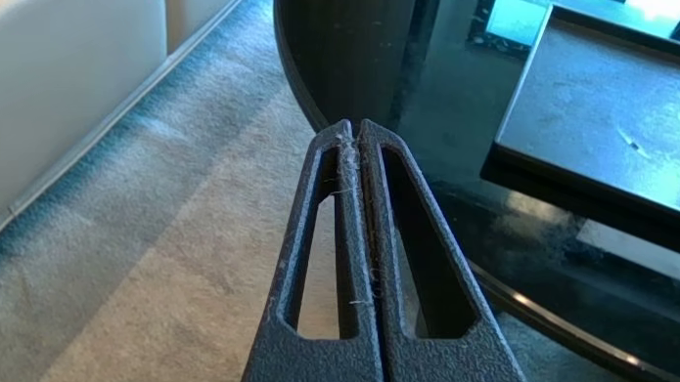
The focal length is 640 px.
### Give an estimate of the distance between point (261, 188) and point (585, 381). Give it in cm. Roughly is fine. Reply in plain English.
Around 58 cm.

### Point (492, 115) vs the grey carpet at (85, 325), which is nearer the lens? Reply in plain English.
Point (492, 115) is in front.

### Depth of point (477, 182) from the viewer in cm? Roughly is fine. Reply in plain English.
The camera is 52 cm from point (477, 182).

